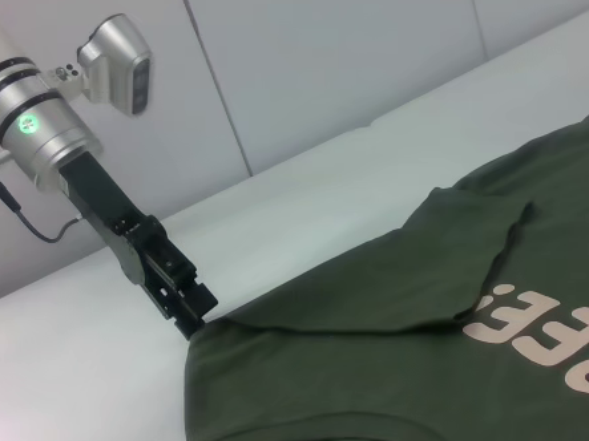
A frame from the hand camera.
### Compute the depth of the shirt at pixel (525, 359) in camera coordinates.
Roughly 42.4 centimeters.

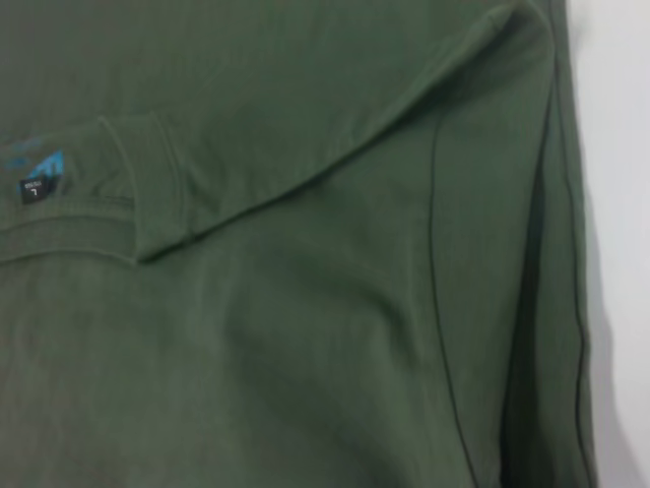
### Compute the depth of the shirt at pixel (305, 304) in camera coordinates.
Roughly 25.2 centimeters.

